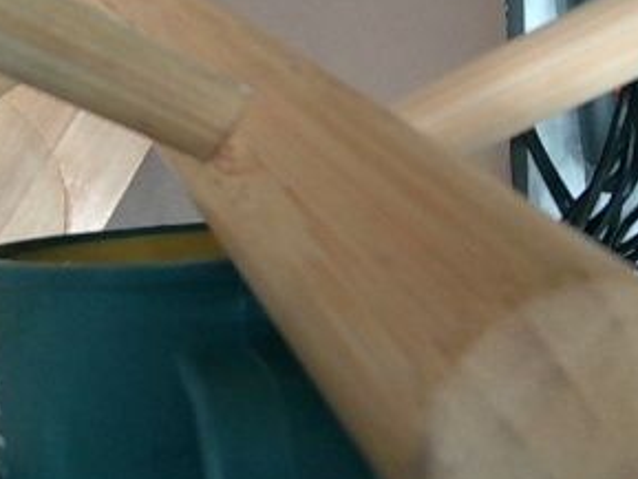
From where the picture was taken, the spot at pixel (513, 47) is about 9 cm away.
From where the picture was taken, the spot at pixel (34, 371) is about 11 cm away.
From where the picture was taken, the cup located at (160, 458) is about 11 cm away.
From where the picture was taken, the spot at pixel (76, 32) is about 8 cm away.
From where the picture was taken, the spot at pixel (630, 166) is about 40 cm away.
From where the picture was taken, the spot at pixel (204, 239) is about 16 cm away.
The straight-line distance between the cup located at (160, 458) and the spot at pixel (34, 371) is 2 cm.
The Euclidean distance from the spot at pixel (204, 239) to the spot at pixel (76, 32) measures 8 cm.
